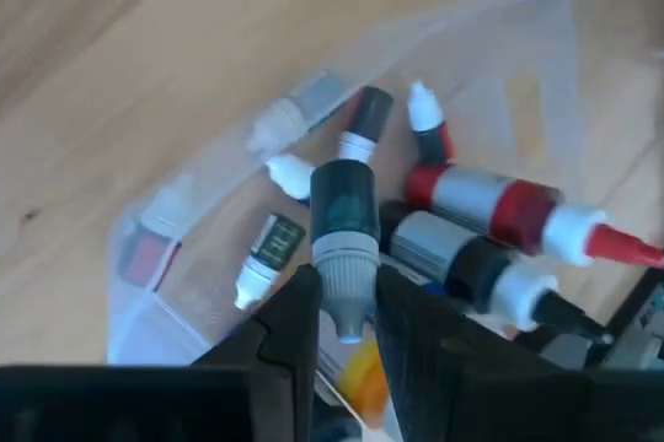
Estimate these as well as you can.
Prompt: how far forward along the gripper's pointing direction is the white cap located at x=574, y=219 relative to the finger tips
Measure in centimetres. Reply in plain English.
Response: In the gripper's forward direction, the gap from the tips to the white cap located at x=574, y=219 measures 6.2 centimetres.

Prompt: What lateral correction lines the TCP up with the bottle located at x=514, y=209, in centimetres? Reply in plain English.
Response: The sideways correction needed to align the end effector with the bottle located at x=514, y=209 is 9.1 centimetres right.

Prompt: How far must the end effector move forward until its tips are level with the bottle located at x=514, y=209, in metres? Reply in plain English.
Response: The approach-axis offset between the TCP and the bottle located at x=514, y=209 is 0.081 metres.

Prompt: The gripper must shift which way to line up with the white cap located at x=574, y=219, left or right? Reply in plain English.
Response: To line up with the white cap located at x=574, y=219, the gripper must shift right.

